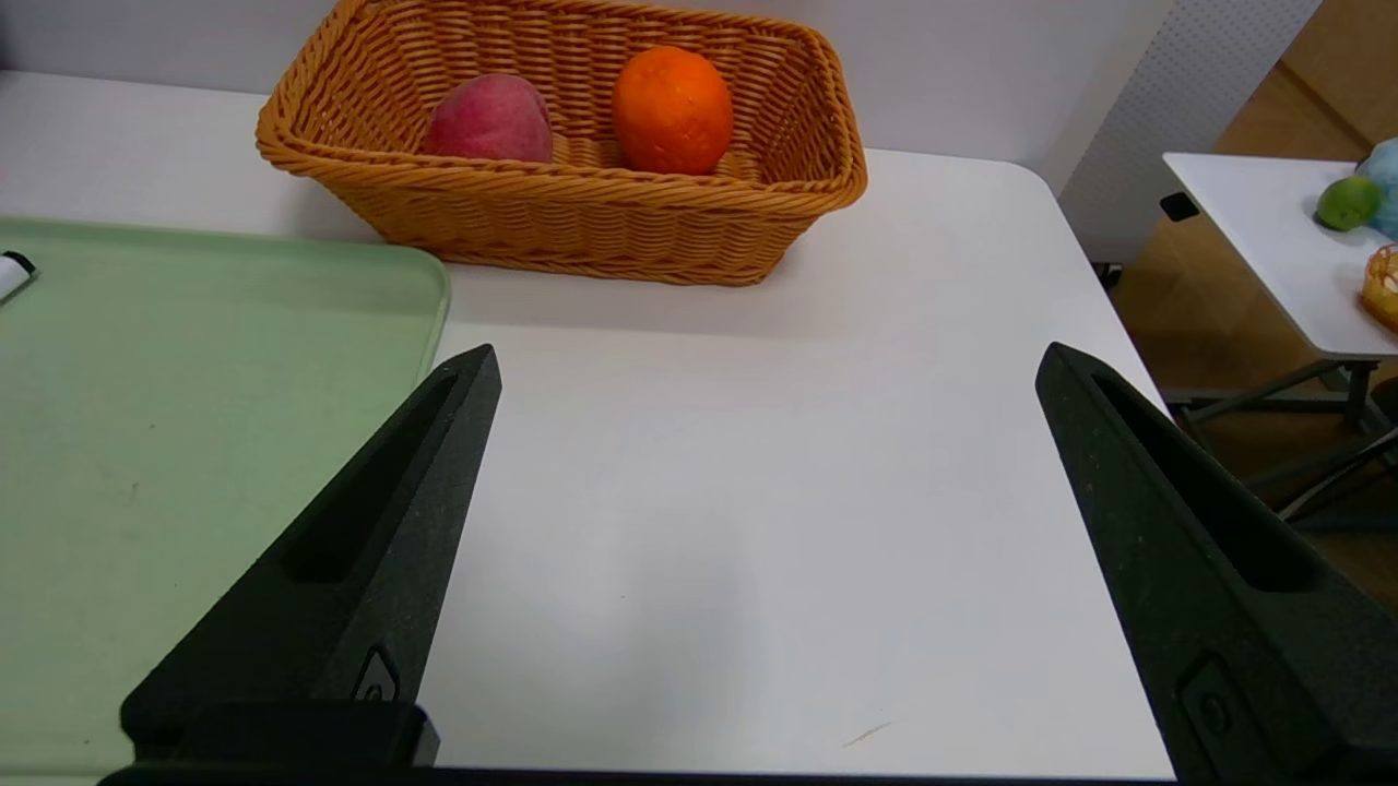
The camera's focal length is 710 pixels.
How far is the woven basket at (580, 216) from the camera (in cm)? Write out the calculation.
Actual size ≈ 29.2 cm
Opposite edges: (267, 104), (863, 165)
Size in the image = √((863 − 267)² + (165 − 104)²) = 599 px
Distance = focal length × actual size / size in the image = 710 × 29.2 / 599 = 34.6 cm
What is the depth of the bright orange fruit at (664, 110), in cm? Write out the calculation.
Actual size ≈ 7.0 cm
Opposite edges: (612, 110), (732, 110)
Size in the image = 732 − 612 = 120 px
Distance = focal length × actual size / size in the image = 710 × 7.0 / 120 = 41.4 cm
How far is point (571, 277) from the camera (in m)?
0.413
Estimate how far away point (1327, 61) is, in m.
2.534
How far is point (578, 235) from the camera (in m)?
0.378
